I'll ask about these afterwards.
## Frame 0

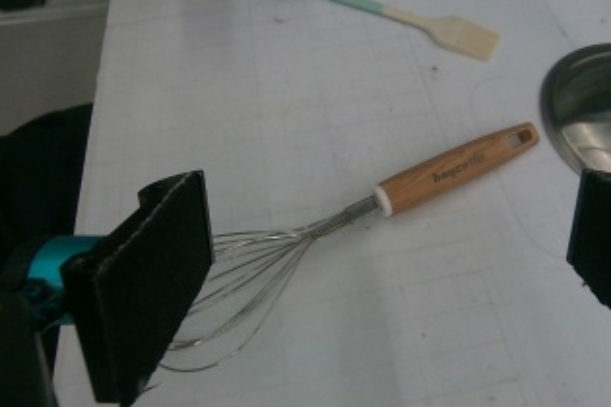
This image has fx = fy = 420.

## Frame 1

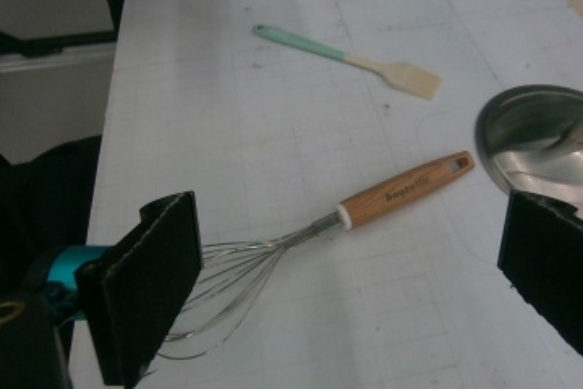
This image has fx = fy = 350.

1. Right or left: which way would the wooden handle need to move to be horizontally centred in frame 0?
left
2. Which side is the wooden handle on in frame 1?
right
